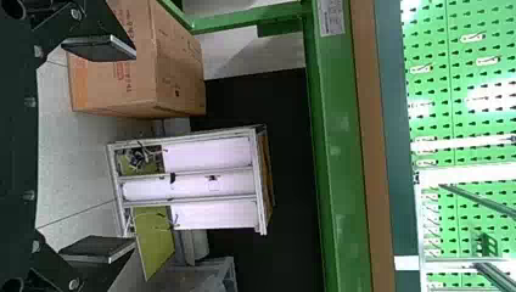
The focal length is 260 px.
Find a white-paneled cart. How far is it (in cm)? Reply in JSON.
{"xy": [200, 173], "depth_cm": 90.3}
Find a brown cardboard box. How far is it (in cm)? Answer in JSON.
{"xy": [147, 88], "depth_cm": 75.2}
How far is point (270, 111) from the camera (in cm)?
123.5
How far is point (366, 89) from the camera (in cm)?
37.8
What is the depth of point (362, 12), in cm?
36.7
